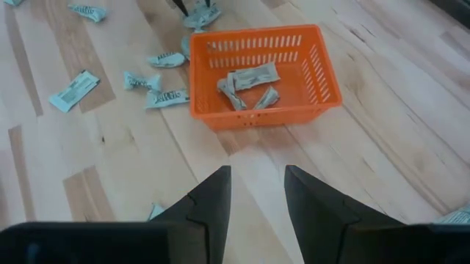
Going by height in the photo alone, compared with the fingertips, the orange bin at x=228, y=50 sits higher.
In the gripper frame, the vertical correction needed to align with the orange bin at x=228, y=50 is 5 centimetres up.
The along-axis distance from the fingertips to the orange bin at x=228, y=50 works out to 22 centimetres.
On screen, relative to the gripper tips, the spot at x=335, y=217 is lower.
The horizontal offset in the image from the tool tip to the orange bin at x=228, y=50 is 2 centimetres to the left.
